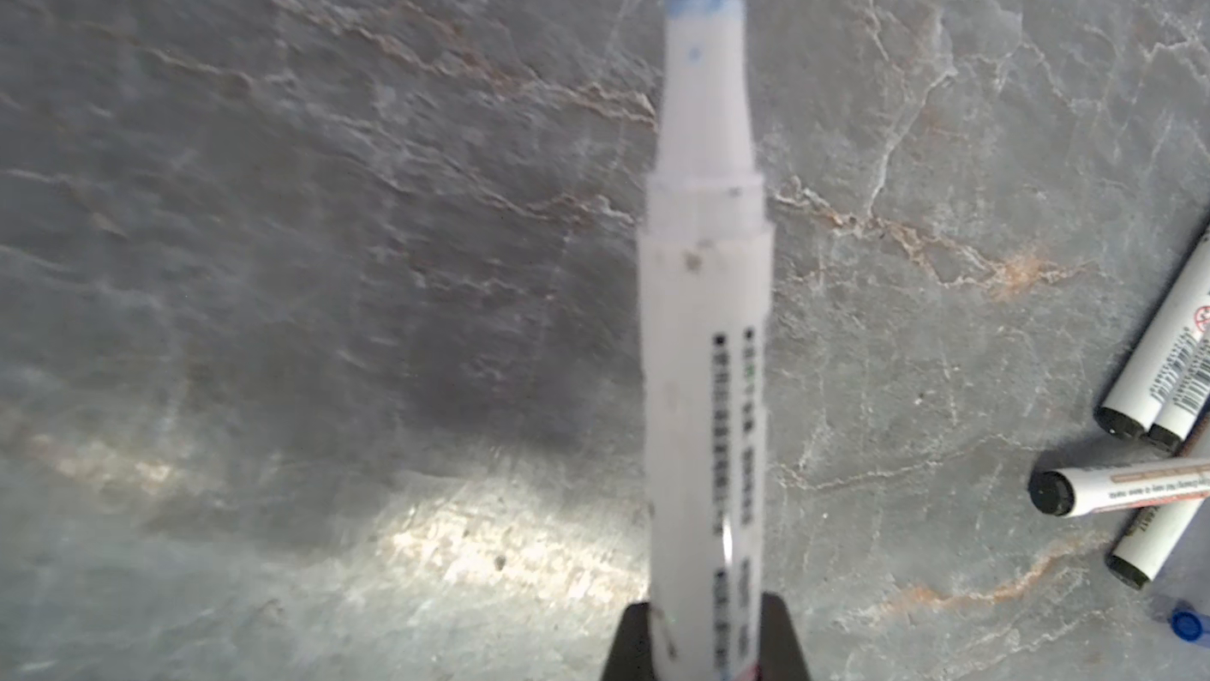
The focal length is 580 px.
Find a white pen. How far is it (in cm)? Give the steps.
Pixel: (704, 235)
Edges: (644, 378), (763, 378)
Span in pixels = 763 - 644 = 119 px
Actual span ≈ 1.2 cm
Depth = focal length × actual span / span in pixels = 580 × 1.2 / 119 = 5.8 cm
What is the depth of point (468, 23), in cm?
9.5
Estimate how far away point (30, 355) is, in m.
0.08
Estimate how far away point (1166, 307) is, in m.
0.20
